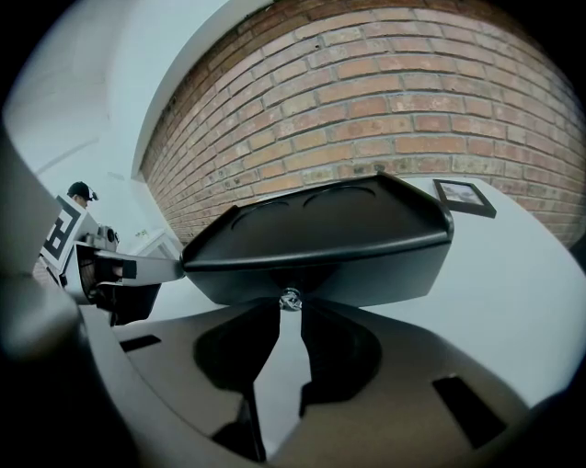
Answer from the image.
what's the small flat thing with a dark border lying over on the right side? it looks like a picture frame with a dark border.
Check whether the distance from the camera to the spot at [407, 279] is below 6 centimetres. nope
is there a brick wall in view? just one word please yes
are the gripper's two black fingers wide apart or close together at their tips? close together
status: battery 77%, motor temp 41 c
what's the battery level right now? the battery is at 77%.
